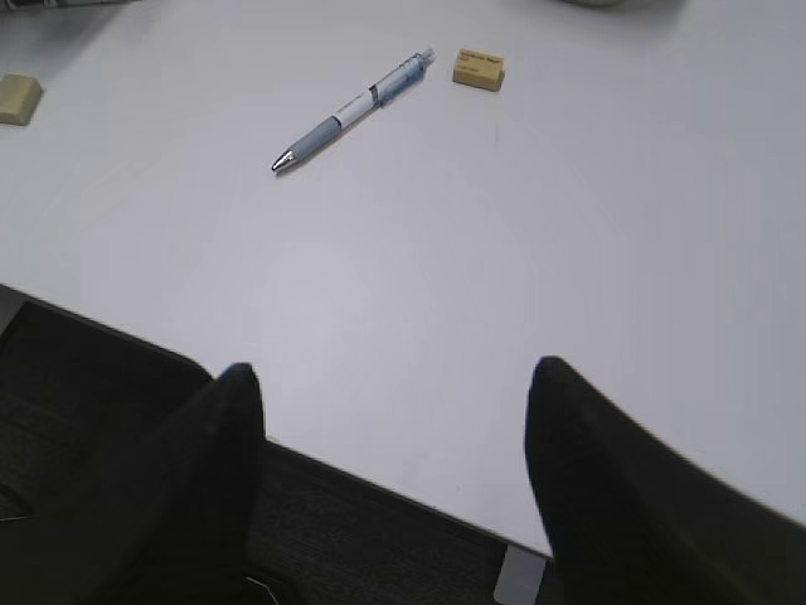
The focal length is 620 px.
<question>Sideways distance, fingertips to the pen near (409, 72) in inches?</question>
<answer>0.5 inches to the right.</answer>
<question>alignment move for the eraser near (480, 69) in inches?</question>
<answer>2.5 inches to the right, 1.1 inches up.</answer>
<question>Advance the TCP 30 inches along its approach direction: would it remain short of the eraser near (480, 69)?</question>
<answer>No.</answer>
<question>vertical distance from gripper axis to the pen near (409, 72) (end-effector frame) in inches?</question>
<answer>1.0 inches up.</answer>
